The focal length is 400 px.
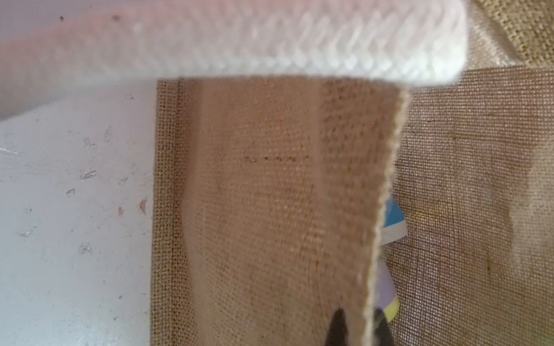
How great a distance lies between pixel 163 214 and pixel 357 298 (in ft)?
0.62

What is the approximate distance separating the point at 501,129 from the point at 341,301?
190 mm

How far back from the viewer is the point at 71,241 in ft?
0.83

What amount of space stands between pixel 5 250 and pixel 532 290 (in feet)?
0.94

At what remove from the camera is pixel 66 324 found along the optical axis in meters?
0.26

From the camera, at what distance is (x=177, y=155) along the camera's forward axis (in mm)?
247

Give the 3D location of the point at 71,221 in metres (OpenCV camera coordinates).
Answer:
(-0.111, 0.023, 0.253)

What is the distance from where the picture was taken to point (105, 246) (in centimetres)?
26.3

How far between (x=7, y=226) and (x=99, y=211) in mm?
40

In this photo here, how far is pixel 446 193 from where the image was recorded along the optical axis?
262 millimetres

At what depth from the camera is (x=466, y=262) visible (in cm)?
25.2

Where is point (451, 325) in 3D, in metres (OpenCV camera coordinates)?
(0.117, 0.094, 0.261)

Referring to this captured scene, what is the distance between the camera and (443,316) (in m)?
0.27

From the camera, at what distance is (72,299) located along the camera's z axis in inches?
10.12

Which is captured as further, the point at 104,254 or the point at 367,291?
the point at 104,254

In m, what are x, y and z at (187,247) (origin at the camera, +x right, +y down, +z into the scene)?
(-0.044, 0.035, 0.227)

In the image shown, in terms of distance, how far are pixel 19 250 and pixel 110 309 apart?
5.7cm

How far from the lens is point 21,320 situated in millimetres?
246

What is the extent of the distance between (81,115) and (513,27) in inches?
9.15
